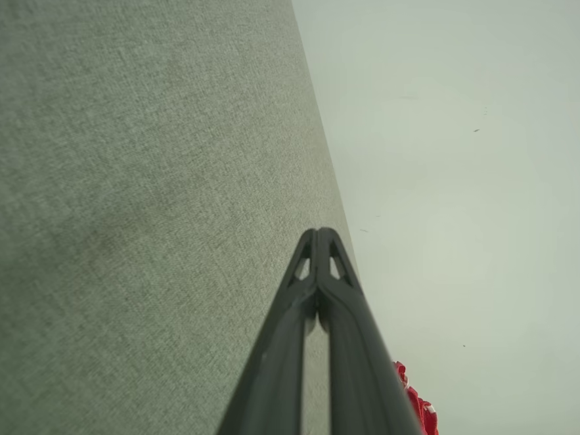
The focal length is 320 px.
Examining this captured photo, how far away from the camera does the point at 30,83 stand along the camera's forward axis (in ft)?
0.348

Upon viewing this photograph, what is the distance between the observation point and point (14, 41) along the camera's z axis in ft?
0.334

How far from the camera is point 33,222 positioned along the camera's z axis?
10.7cm

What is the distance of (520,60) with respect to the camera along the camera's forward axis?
1.306ft
